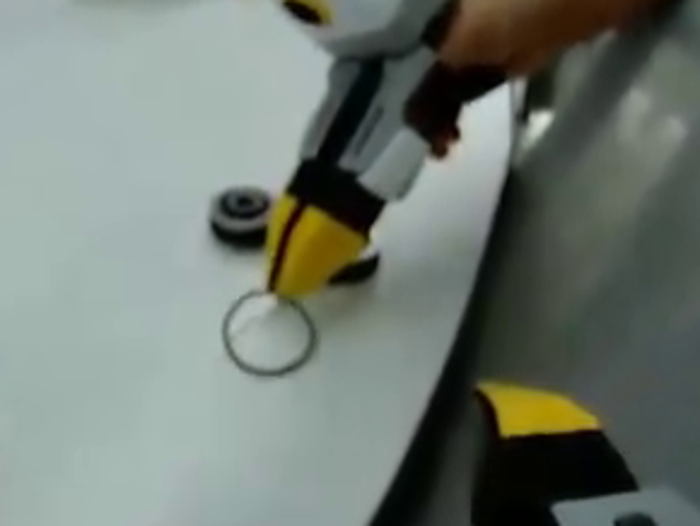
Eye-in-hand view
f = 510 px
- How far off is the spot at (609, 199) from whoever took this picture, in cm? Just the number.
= 26.7
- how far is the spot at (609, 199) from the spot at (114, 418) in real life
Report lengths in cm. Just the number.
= 27.8
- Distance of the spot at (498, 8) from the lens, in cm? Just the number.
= 22.3
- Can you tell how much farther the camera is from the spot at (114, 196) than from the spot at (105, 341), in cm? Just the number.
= 8.6
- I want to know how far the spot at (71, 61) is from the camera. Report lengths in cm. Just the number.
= 50.4
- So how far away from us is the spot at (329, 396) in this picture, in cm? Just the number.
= 23.6
